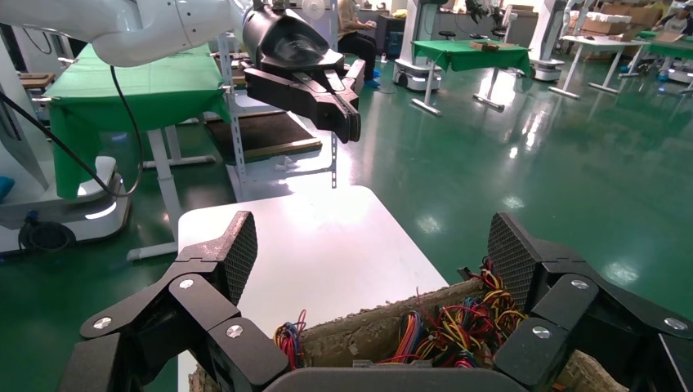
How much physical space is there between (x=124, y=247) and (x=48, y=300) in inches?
14.10

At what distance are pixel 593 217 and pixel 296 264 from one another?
1970 mm

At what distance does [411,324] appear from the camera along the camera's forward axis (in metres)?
0.395

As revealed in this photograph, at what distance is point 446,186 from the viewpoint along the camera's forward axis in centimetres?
231.2

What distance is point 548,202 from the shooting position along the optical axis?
2189mm

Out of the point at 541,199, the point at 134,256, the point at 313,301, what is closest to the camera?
the point at 313,301

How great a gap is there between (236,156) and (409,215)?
39.66 inches

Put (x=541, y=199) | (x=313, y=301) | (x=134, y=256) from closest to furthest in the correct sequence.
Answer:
(x=313, y=301), (x=134, y=256), (x=541, y=199)

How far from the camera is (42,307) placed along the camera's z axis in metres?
1.396

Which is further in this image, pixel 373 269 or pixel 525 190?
pixel 525 190

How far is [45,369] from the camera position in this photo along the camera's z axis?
1.187 m

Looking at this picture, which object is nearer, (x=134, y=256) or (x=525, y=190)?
(x=134, y=256)

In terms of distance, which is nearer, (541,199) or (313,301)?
(313,301)

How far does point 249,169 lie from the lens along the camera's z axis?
176.1cm

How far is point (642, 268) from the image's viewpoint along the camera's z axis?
1715mm

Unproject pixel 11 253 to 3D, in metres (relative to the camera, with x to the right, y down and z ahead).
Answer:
(-1.558, 0.247, 1.635)

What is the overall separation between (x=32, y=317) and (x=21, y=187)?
1.977 feet

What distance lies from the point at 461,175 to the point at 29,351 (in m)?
2.345

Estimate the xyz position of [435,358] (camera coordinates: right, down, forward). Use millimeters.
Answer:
(101, 185, 414)

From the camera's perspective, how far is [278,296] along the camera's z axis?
0.750 metres

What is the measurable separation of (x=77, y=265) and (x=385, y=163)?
1871 millimetres

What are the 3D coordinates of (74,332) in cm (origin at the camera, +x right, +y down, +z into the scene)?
(-101.3, 49.1, 130.6)

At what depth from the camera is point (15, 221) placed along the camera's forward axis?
1.562 meters
